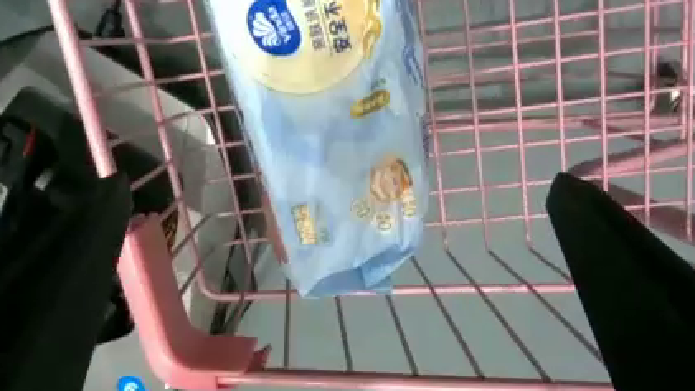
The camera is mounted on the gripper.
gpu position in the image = Not in this picture
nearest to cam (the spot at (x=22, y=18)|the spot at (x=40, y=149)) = spot at (x=40, y=149)
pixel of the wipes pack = (x=322, y=81)
